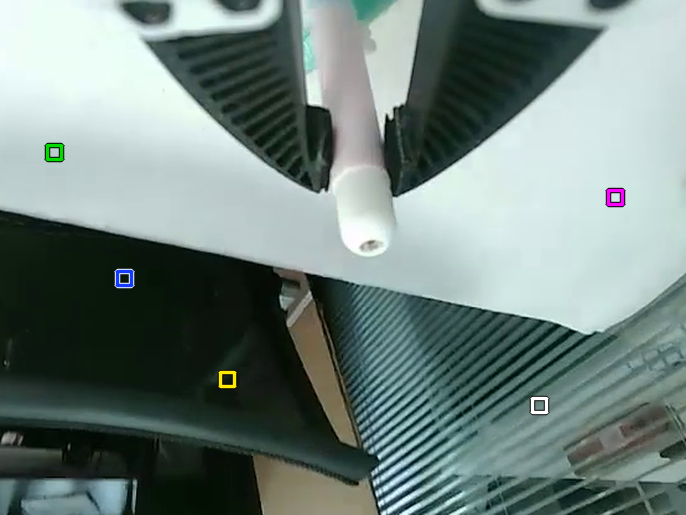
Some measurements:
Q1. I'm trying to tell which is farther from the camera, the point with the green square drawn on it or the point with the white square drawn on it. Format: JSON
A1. {"estimate": "point with the white square drawn on it"}

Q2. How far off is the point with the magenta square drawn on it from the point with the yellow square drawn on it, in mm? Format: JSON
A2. {"estimate_mm": 452}

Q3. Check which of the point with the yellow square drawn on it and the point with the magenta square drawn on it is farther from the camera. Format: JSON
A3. {"estimate": "point with the magenta square drawn on it"}

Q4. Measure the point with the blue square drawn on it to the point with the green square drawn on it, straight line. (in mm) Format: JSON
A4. {"estimate_mm": 161}

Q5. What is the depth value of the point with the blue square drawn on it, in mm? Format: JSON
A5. {"estimate_mm": 554}

